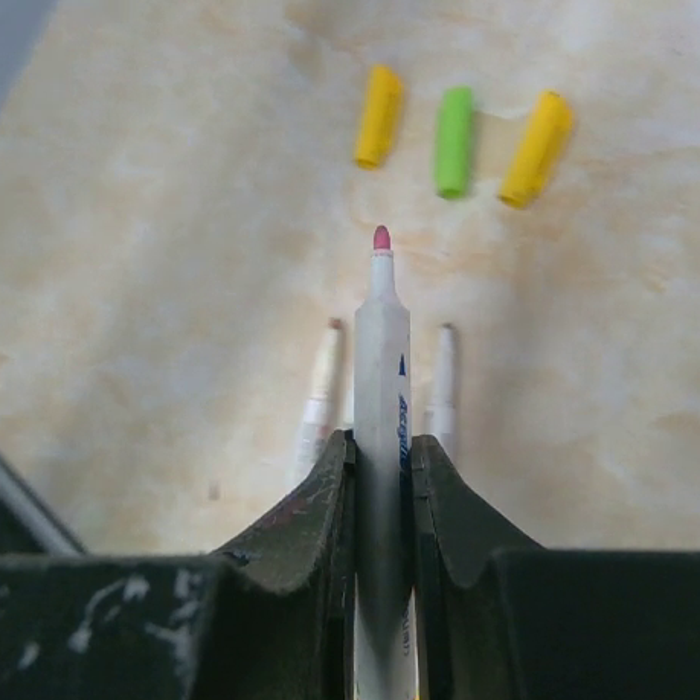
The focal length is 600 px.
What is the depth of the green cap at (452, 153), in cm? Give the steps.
Real size ≈ 4.3 cm
Endpoints: (451, 197), (455, 88)
Apparent size = √((455 − 451)² + (197 − 88)²) = 109 px
Depth = focal length × real size ÷ apparent size = 600 × 4.3 ÷ 109 = 23.7 cm
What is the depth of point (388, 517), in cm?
12.6
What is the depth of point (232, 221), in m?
0.276
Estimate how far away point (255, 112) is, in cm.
28.2
